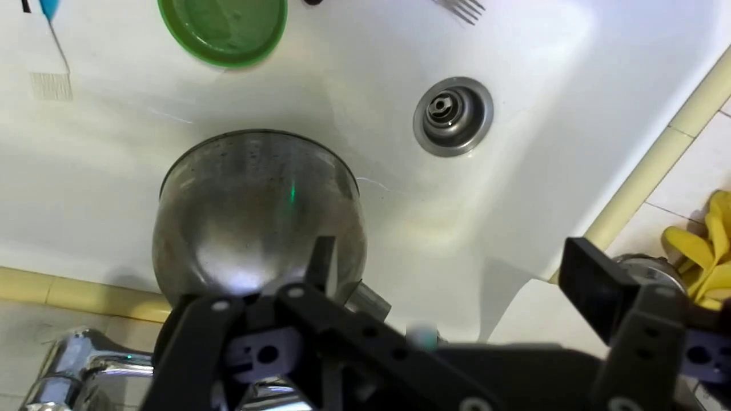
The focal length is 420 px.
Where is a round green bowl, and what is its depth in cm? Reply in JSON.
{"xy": [227, 30], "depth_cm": 46.1}
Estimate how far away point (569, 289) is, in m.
0.153
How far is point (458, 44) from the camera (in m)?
0.506
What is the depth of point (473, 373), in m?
0.086
